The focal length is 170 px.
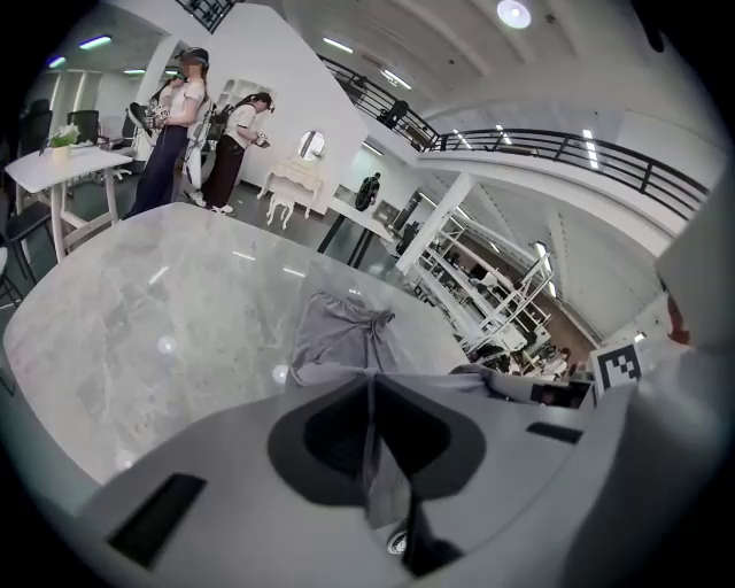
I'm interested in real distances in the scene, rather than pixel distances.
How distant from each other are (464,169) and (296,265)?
374.8 centimetres

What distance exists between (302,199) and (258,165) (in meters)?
1.108

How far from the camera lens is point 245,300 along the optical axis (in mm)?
297

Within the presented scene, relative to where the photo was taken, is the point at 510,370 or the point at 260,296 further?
the point at 510,370

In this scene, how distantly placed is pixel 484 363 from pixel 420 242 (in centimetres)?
251.1

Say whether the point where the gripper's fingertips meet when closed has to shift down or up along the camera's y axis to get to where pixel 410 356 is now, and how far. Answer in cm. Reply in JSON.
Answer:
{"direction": "down", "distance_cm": 11.9}

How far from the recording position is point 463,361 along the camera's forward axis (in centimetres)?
57.3

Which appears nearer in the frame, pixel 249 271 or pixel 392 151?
pixel 249 271

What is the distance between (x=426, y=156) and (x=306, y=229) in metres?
3.849

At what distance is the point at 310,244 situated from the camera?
2301mm

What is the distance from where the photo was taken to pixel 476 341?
2175 millimetres

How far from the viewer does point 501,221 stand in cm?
379.9

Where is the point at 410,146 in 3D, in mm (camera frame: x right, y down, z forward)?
(1212, -4168, 4005)

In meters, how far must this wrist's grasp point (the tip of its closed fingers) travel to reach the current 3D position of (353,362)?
0.234

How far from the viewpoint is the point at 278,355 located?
0.848ft

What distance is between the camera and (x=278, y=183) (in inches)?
106.65

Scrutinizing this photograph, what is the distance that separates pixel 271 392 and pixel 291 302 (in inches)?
7.80

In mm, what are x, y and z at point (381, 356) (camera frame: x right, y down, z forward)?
(31, 144, 374)

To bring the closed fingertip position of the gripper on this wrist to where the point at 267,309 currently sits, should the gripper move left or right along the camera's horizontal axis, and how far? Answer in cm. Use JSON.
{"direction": "left", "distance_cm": 20.6}

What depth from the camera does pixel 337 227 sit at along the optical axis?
1.763m

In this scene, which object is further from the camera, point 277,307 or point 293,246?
point 293,246

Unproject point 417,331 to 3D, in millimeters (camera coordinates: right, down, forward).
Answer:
(167, 131, 565)

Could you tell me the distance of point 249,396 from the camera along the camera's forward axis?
0.612 ft

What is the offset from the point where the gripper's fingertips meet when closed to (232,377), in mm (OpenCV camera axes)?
(-196, 65, 81)

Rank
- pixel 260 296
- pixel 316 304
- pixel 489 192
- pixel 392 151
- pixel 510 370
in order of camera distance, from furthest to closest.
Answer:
1. pixel 392 151
2. pixel 489 192
3. pixel 510 370
4. pixel 316 304
5. pixel 260 296

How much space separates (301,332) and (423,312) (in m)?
0.530

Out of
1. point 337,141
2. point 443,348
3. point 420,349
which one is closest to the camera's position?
point 420,349
